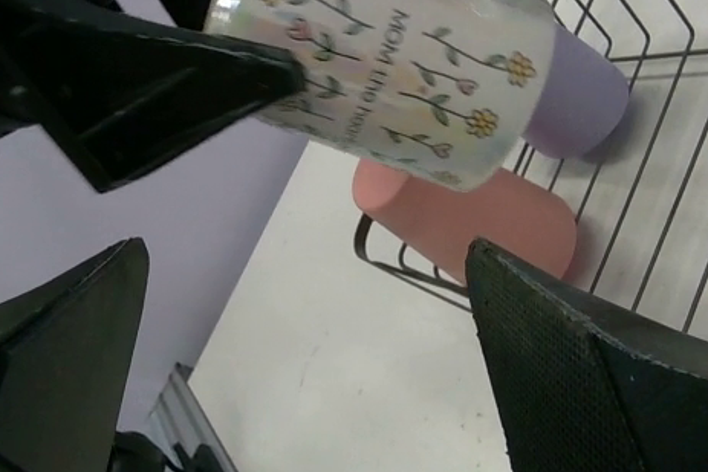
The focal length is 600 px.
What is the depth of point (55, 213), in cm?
77.6
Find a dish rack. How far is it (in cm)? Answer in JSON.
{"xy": [679, 200], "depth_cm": 35.9}
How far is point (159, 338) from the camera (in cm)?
84.5
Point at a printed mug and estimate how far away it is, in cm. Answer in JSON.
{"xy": [424, 52], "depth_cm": 20.3}
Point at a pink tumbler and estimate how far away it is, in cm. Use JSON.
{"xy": [508, 211], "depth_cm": 36.2}
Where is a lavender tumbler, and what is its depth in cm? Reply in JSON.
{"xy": [583, 101], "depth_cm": 38.3}
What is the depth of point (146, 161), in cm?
21.8
